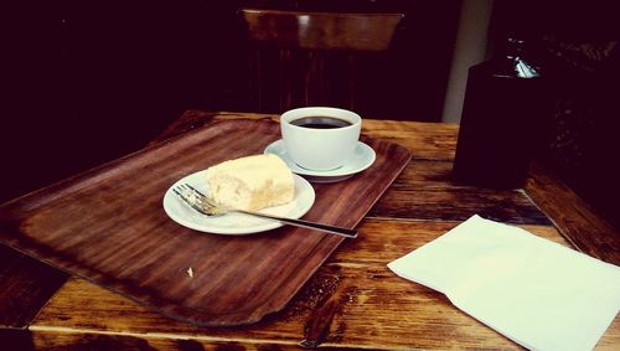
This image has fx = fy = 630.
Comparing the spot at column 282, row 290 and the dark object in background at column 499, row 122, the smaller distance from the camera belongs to the spot at column 282, row 290.
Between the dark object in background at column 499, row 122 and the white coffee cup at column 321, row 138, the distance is 20 centimeters.
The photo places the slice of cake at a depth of 61 centimeters.
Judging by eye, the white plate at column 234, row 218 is 61 centimeters from the camera.
